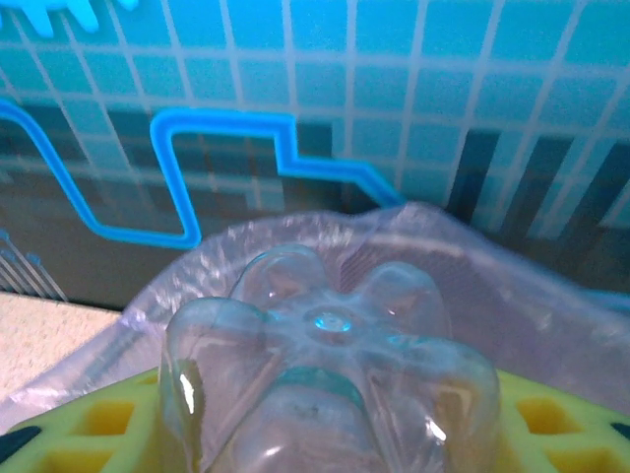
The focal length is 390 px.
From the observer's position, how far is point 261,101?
0.855ft

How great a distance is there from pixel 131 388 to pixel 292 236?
12.8cm

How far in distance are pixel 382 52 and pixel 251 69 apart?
0.273 feet

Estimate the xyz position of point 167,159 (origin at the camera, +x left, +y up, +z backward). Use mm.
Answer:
(121, 66, -313)

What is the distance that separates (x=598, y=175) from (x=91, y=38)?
0.345 meters

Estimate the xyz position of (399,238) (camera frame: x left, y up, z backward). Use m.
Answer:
(-0.042, 0.001, -0.196)

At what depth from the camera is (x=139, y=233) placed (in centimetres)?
38.9

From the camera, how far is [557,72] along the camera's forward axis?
0.210m

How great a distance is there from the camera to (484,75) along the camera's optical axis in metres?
0.219

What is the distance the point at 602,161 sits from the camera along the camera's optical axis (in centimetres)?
24.1

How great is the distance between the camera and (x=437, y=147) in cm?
25.8

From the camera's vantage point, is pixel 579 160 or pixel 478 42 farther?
pixel 579 160

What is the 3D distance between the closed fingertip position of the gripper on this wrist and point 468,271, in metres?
0.122

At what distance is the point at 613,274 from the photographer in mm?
304

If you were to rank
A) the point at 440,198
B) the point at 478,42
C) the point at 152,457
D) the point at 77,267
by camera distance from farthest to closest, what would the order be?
the point at 77,267 → the point at 440,198 → the point at 478,42 → the point at 152,457

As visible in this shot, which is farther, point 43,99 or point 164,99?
point 43,99

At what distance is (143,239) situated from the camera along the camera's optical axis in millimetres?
396

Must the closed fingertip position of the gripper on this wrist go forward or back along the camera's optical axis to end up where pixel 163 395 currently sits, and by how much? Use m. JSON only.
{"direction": "back", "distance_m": 0.021}

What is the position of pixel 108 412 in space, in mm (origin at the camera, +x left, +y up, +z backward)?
(38, -32, -71)

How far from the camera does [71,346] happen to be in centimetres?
47.6

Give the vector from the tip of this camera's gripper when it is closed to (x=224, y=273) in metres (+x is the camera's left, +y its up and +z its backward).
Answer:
(0.045, 0.019, -0.092)

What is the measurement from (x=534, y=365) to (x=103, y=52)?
31.9cm

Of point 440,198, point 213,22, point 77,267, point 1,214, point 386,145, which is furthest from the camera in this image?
point 77,267

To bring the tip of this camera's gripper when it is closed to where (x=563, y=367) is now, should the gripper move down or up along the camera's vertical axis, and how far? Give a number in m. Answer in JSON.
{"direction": "down", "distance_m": 0.022}

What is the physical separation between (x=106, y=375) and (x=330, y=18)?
0.684ft

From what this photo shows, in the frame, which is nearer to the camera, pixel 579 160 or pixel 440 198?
pixel 579 160

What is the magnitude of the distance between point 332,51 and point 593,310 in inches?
7.49
